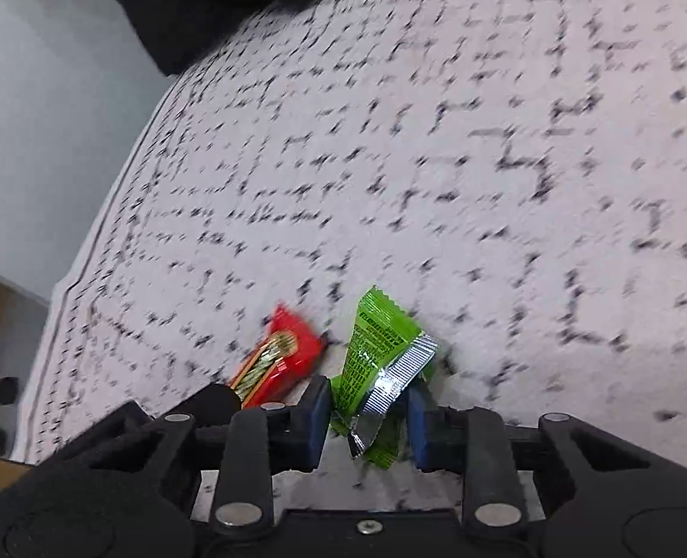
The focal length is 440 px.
Please report how much more distance separates the camera from point [192, 65] than from point [89, 340]. Answer: 104 millimetres
How much distance separates the camera from point [627, 208]? Answer: 148 millimetres
How far into the scene is point [271, 42], counting from the camera? Answer: 369 millimetres
Estimate the distance from the camera to point [64, 207]. Answer: 1155 millimetres
